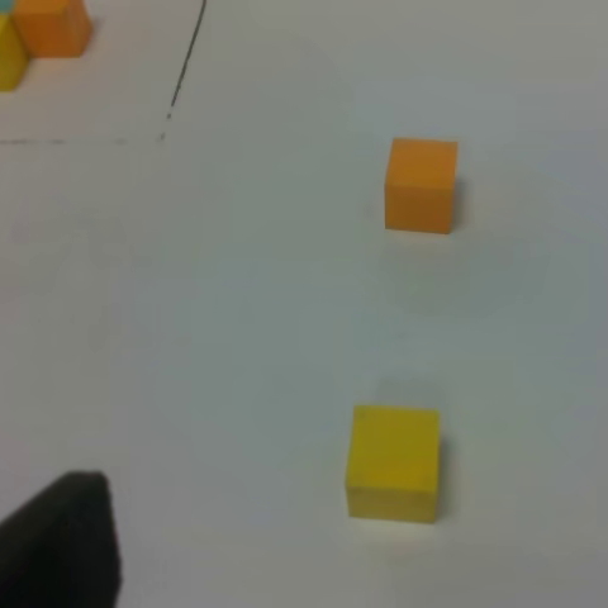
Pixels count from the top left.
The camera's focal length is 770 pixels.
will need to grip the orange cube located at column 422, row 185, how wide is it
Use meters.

0.033 meters.

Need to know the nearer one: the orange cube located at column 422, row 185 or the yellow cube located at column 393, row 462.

The yellow cube.

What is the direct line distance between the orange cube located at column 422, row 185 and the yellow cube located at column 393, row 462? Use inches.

5.7 inches.

